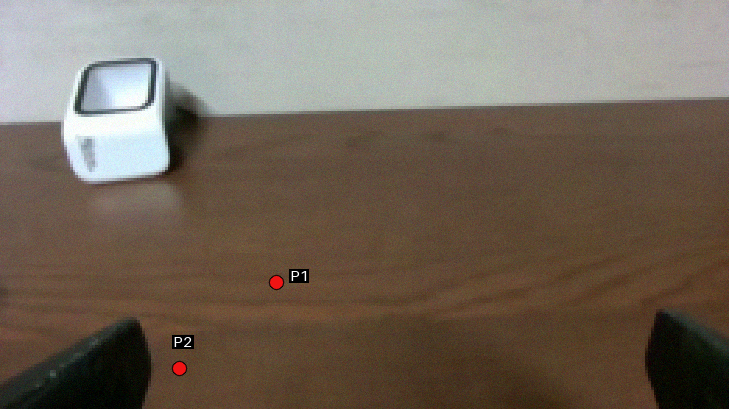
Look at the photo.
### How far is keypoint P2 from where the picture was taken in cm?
29.5 cm

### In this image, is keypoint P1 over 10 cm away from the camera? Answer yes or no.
yes

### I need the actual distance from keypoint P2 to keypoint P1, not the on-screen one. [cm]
8.4 cm

